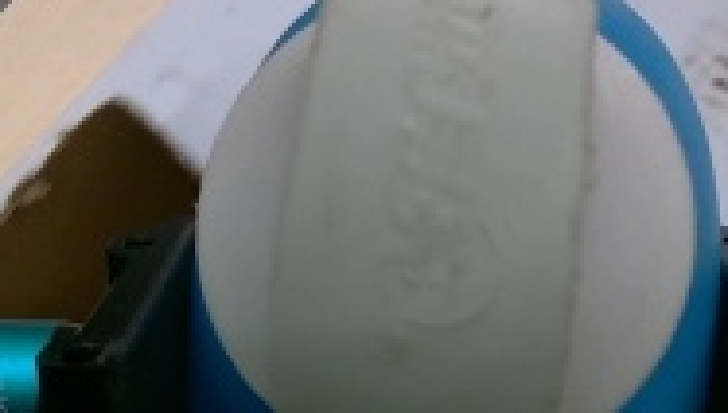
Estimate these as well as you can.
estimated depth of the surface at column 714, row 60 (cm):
44.4
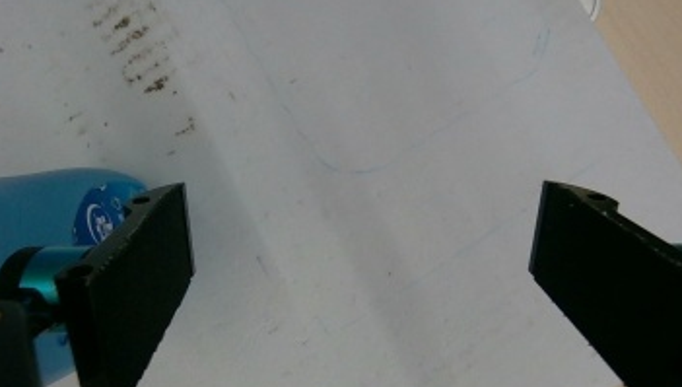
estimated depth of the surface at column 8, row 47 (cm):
24.7
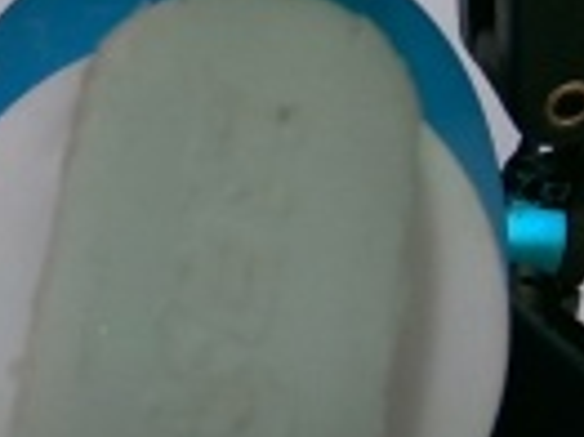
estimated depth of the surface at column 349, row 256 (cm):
7.3
